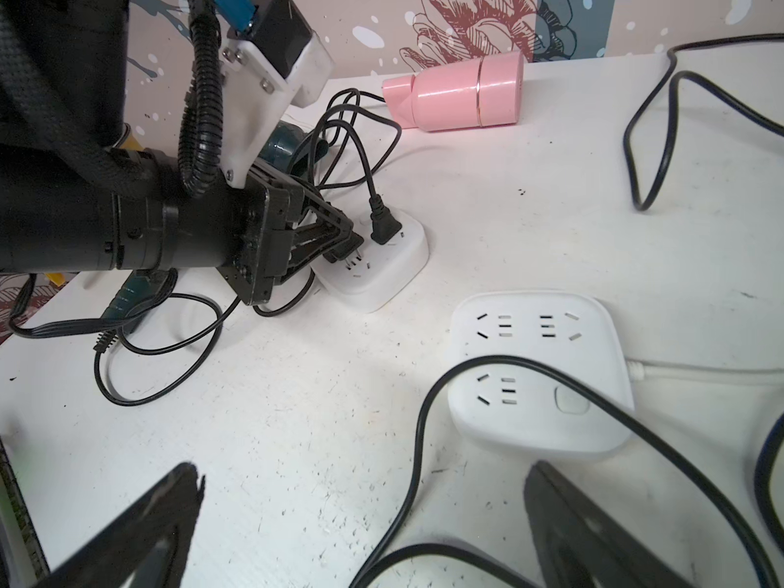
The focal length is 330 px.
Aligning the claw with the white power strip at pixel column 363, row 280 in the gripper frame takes 0.1 cm left and 3.1 cm down.
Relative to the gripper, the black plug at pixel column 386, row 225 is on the right.
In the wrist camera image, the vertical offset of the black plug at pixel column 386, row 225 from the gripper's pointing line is 0.4 cm up.
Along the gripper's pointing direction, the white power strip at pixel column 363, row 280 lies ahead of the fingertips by 19.4 cm.
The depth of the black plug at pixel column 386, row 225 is 29.6 cm.
